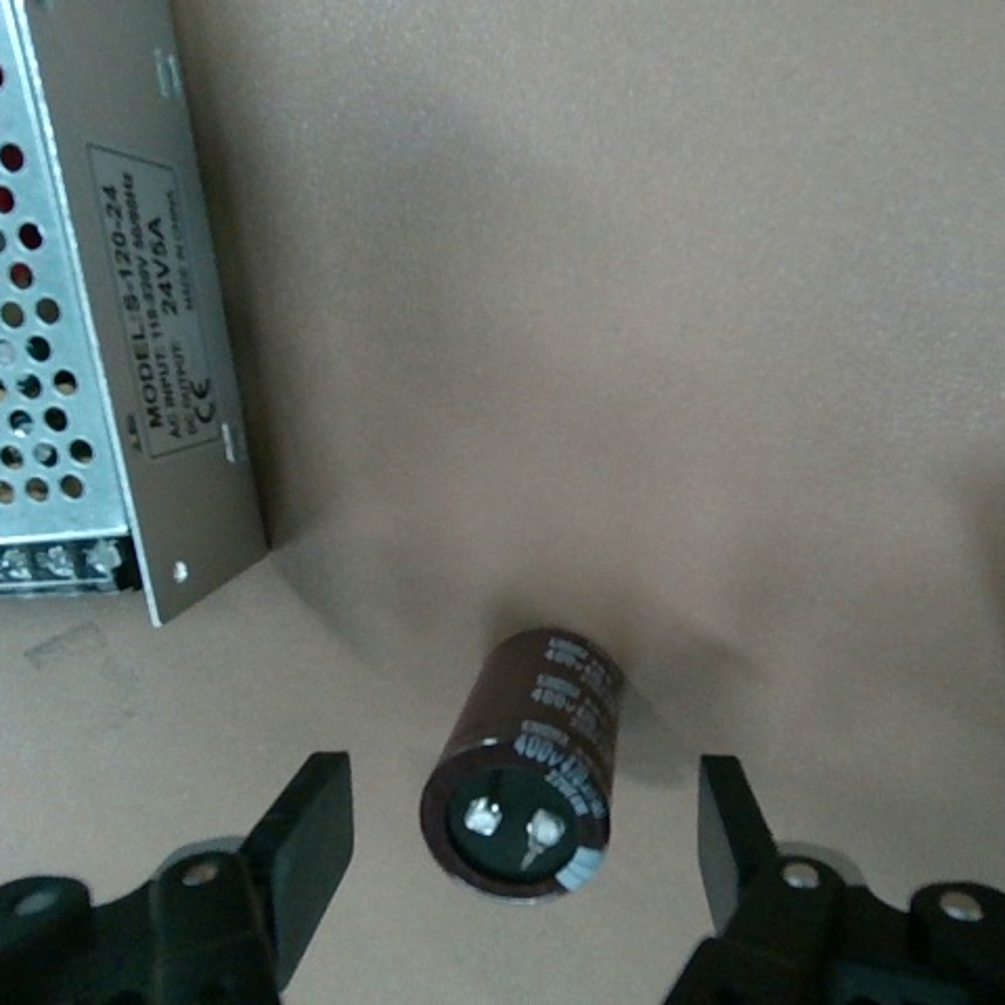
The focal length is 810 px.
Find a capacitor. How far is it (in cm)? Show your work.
Position in the image: (526, 765)
Endpoints: (440, 755), (613, 771)
Span in pixels = √((613 − 440)² + (771 − 755)²) = 174 px
Physical span ≈ 2.8 cm
Distance from the camera = focal length × physical span / span in pixels = 810 × 2.8 / 174 = 13.0 cm
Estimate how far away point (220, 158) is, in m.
0.145
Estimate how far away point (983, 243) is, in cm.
13.8
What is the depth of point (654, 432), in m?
0.152
